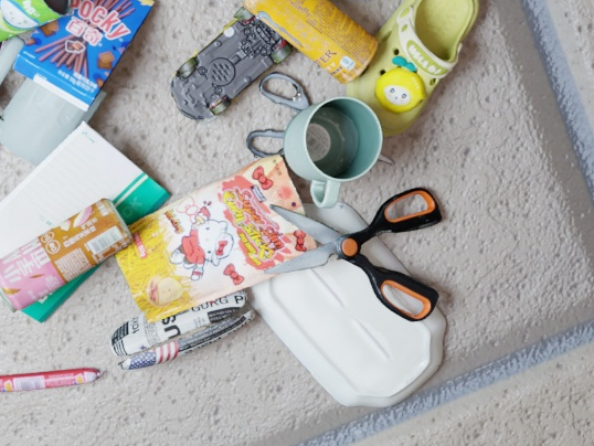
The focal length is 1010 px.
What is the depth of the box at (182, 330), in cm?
112.5
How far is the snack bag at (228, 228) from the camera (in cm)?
109.8
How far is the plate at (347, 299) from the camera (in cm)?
114.2
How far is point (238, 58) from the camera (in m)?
1.058
